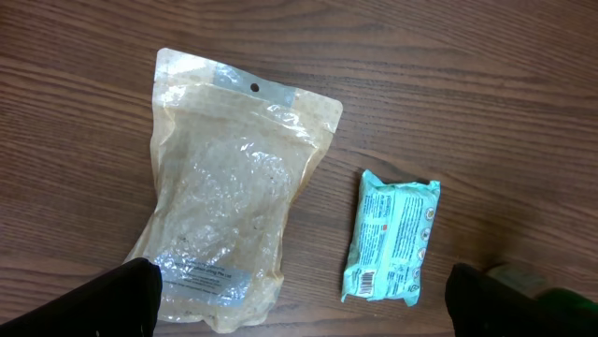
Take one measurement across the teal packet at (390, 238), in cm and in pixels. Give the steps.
Real size ≈ 11.6 cm
Edge pixels: (380, 299), (400, 184)
Apparent size = √((400 - 380)² + (299 - 184)²) = 117 px
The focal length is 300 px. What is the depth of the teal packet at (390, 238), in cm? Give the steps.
Distance = focal length × real size / apparent size = 300 × 11.6 / 117 = 29.7 cm
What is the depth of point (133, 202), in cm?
27.2
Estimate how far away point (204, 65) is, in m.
0.245
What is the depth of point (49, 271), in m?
0.268
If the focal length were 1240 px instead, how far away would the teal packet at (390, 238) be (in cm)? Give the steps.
Distance = focal length × real size / apparent size = 1240 × 11.6 / 117 = 122.9 cm
